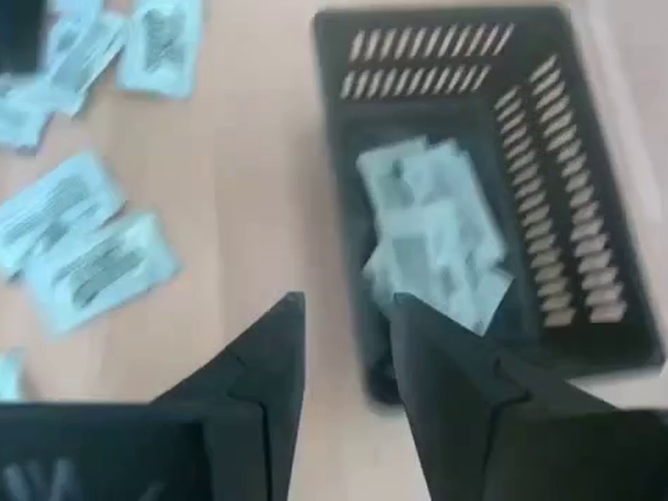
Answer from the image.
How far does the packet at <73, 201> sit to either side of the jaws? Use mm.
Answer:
117 mm left
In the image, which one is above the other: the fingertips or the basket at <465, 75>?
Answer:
the basket at <465, 75>
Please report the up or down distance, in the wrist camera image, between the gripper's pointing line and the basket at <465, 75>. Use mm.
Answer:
60 mm up
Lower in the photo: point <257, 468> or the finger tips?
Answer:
point <257, 468>
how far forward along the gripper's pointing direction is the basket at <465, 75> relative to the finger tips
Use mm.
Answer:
145 mm
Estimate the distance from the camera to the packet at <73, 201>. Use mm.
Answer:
207 mm
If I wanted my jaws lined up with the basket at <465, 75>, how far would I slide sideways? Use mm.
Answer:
71 mm right
